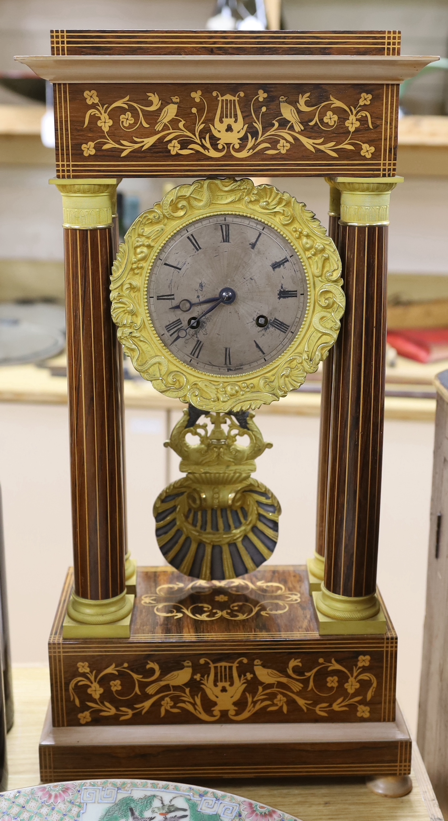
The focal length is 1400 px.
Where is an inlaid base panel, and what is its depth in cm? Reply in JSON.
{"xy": [226, 750], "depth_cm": 83.7}
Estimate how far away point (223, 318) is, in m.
0.814
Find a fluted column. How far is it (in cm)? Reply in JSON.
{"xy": [93, 413], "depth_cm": 81.7}
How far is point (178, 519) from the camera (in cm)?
89.0
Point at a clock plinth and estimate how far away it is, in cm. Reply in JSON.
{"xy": [224, 686], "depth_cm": 84.6}
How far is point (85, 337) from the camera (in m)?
0.807
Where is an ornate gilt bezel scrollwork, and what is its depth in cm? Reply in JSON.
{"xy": [140, 272], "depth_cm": 80.3}
